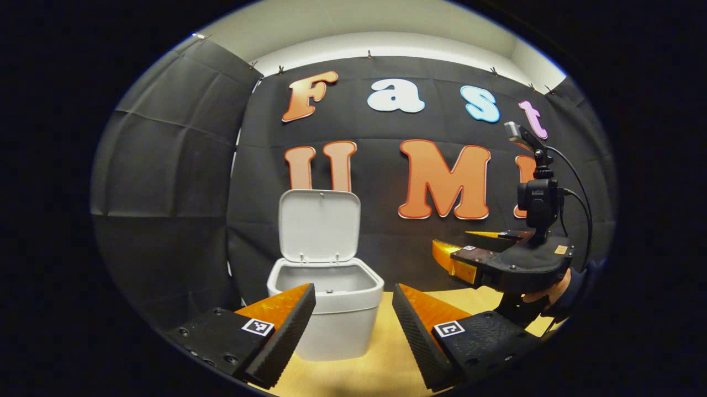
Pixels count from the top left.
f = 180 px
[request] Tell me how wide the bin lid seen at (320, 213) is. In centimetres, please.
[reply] 20.9 centimetres
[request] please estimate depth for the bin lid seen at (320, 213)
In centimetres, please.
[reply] 44.2 centimetres
